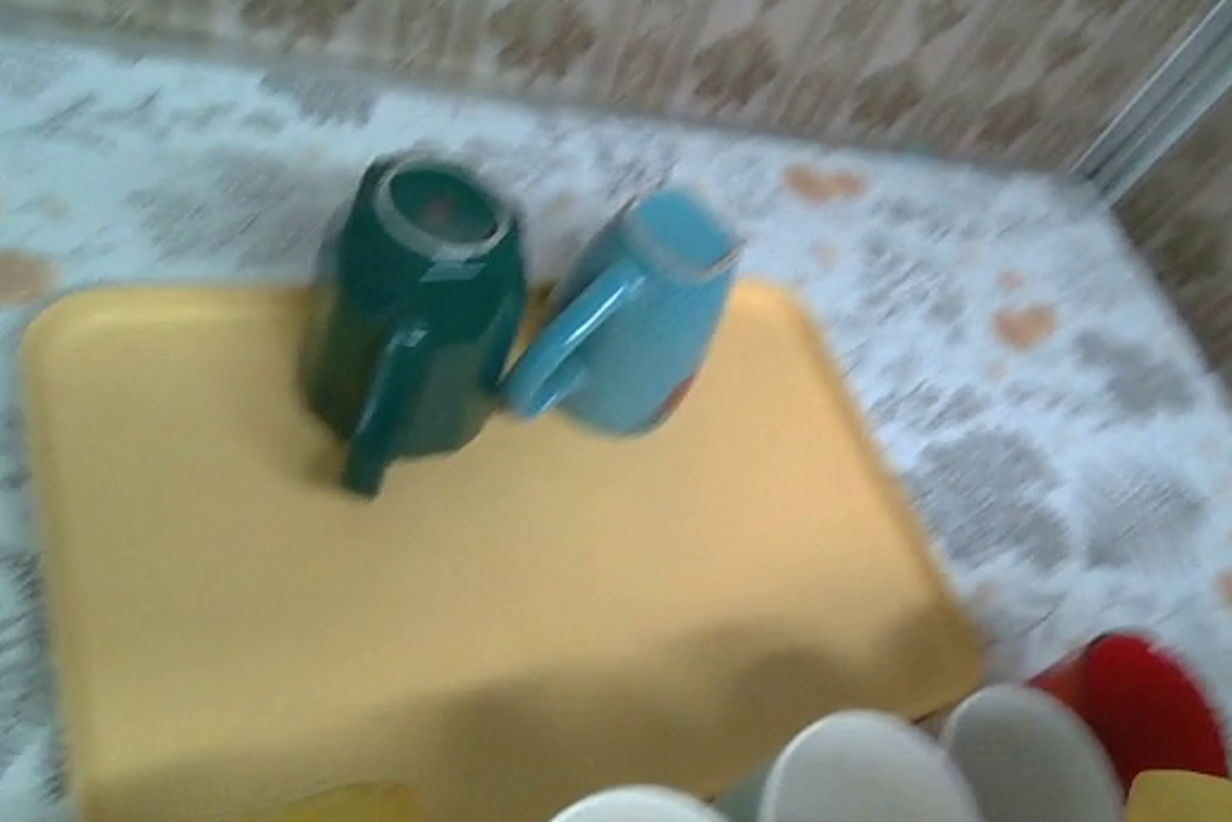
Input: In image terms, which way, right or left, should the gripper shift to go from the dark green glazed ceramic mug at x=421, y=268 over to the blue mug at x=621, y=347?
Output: right
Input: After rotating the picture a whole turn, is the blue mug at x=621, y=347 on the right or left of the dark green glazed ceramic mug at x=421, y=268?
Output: right
